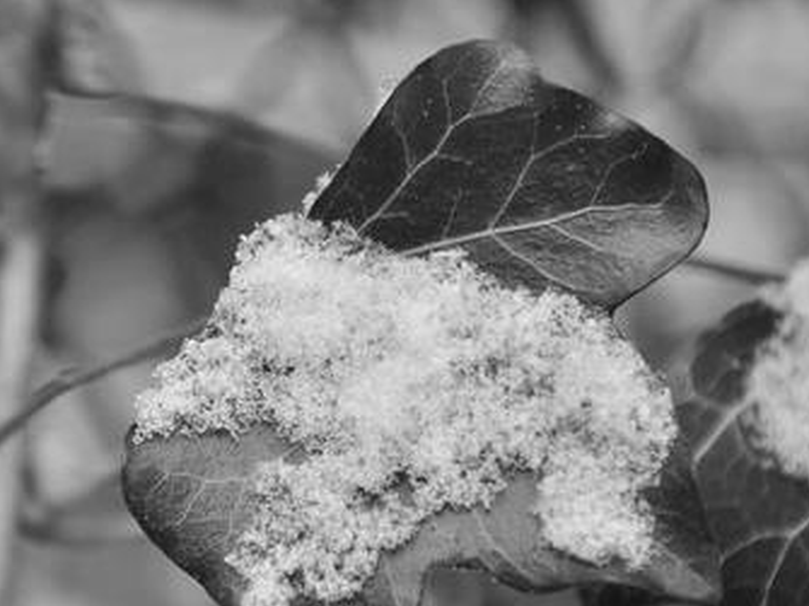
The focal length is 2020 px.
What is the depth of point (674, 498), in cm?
18.2
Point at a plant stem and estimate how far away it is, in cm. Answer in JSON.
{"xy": [18, 283], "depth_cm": 20.7}
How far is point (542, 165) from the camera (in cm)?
18.4
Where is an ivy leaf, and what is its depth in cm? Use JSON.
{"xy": [515, 230], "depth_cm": 18.5}
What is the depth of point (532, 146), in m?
0.184
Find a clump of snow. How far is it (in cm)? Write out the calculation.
Position in the image: (411, 409)
Edges: (160, 375), (672, 438)
Size in the image = √((672 - 160)² + (438 - 375)²) = 516 px
Actual size ≈ 4.7 cm
Distance = focal length × actual size / size in the image = 2020 × 4.7 / 516 = 18.4 cm
